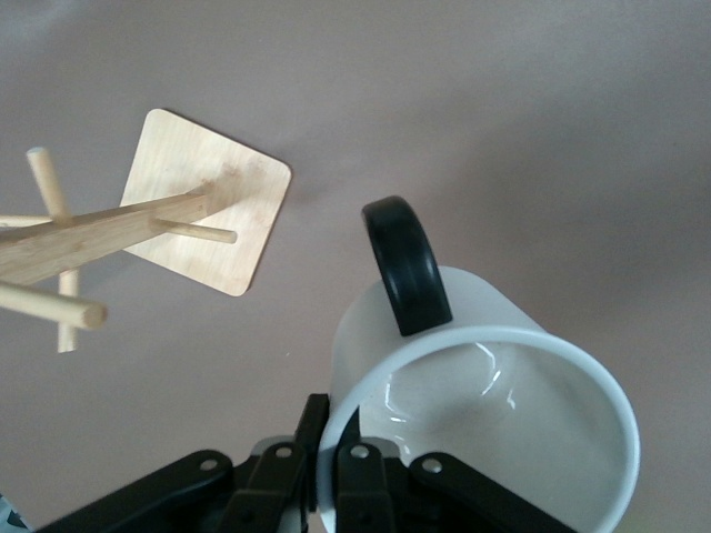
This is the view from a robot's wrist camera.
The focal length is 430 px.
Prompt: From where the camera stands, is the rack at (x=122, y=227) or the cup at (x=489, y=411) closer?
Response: the cup

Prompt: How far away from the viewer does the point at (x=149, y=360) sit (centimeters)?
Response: about 52.7 centimetres

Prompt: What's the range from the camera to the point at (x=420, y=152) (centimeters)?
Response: about 45.7 centimetres

